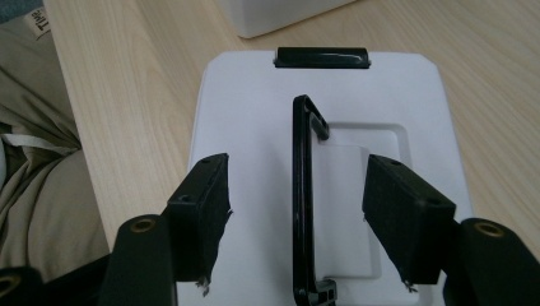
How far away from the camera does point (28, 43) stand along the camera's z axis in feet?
1.149

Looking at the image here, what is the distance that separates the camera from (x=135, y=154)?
0.218 meters

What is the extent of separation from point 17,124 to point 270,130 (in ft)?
1.061

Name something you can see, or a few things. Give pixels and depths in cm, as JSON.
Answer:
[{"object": "white lid", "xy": [255, 96], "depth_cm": 20.7}, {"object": "black latch", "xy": [321, 58], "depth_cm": 21.4}]

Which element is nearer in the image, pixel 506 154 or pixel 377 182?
pixel 377 182

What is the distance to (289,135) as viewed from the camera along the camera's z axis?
19.5cm

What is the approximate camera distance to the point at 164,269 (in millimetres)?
55

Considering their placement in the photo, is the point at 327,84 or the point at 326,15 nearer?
the point at 327,84

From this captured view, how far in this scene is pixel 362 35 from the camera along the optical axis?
250 millimetres

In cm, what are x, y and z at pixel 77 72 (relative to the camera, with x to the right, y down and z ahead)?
(-17.1, -7.2, 24.5)

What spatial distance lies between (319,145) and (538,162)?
16.6cm

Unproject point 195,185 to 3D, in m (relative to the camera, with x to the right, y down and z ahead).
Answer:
(-0.021, 0.009, 0.080)

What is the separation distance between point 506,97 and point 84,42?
1.217ft

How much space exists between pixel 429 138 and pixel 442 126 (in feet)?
0.044

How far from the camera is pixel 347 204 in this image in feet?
0.619

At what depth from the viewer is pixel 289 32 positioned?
25.3 cm

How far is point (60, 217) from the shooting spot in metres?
0.281
